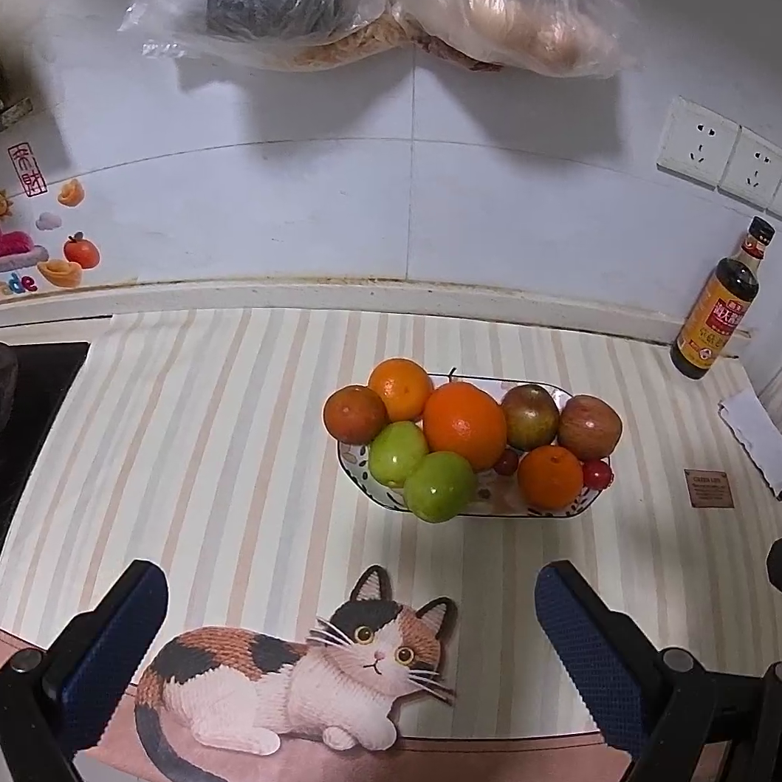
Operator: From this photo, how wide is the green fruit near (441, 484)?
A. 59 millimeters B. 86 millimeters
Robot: A. 59 millimeters
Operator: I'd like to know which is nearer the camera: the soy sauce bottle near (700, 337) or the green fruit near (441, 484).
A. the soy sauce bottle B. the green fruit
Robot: B. the green fruit
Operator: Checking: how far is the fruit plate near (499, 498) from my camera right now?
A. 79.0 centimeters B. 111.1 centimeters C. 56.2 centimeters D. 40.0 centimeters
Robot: D. 40.0 centimeters
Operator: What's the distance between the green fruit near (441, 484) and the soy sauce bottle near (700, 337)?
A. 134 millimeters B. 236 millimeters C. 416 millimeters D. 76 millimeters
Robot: C. 416 millimeters
